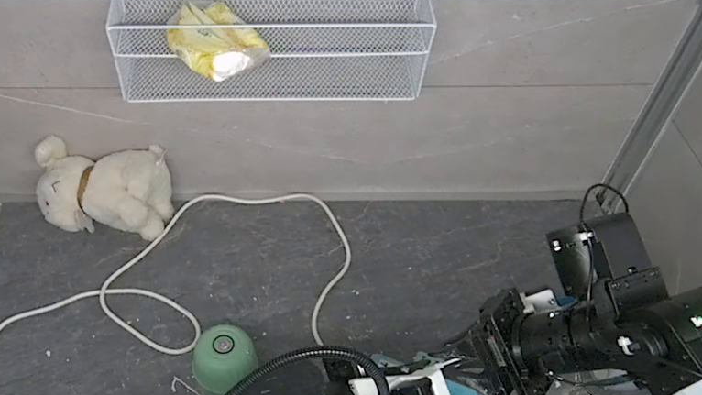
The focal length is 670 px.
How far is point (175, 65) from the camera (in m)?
0.896
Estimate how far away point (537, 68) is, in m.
1.067
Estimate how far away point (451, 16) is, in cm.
98.8
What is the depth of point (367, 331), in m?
1.052
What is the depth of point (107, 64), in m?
0.903
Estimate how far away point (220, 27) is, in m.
0.887
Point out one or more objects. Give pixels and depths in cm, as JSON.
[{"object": "white plush teddy bear", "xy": [127, 189], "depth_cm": 111.2}, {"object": "yellow packet in basket", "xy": [209, 35], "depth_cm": 87.1}]
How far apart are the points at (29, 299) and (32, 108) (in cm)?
31.7
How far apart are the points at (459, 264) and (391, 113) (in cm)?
28.2
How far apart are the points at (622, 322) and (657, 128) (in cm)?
77.6
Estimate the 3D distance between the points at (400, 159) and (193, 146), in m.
0.374
